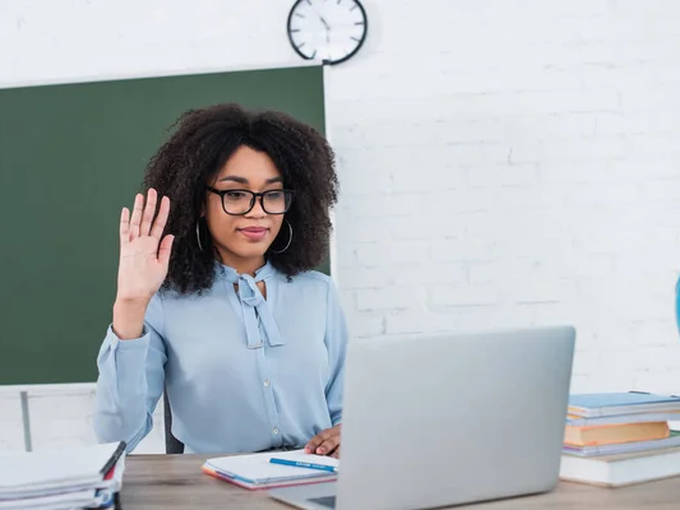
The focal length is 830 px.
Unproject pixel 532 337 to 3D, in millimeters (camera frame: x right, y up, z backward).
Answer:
(226, -97, -971)

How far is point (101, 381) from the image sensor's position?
1440 mm

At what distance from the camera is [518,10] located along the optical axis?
2773 millimetres

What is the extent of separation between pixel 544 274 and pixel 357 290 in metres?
0.62

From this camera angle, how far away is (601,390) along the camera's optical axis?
2768 mm

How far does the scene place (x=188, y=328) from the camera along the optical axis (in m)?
1.67

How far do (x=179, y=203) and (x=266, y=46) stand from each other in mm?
1214

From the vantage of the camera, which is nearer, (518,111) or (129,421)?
(129,421)

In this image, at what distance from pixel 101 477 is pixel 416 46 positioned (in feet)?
6.96

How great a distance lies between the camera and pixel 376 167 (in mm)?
2777

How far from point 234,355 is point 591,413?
777mm

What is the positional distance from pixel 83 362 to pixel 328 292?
3.75 ft

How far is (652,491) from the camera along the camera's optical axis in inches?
41.6

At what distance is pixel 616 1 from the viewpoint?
2752 millimetres

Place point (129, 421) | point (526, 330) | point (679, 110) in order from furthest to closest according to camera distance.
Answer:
point (679, 110)
point (129, 421)
point (526, 330)

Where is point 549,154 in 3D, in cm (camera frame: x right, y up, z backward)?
(70, 33, -276)

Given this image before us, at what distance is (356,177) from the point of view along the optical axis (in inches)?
109

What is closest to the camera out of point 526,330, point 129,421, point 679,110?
point 526,330

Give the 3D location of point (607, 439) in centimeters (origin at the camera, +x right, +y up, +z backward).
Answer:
(37, -25, -113)

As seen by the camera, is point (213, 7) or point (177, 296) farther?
point (213, 7)

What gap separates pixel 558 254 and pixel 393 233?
55cm

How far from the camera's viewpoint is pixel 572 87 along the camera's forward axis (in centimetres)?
276

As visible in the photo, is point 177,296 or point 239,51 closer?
point 177,296
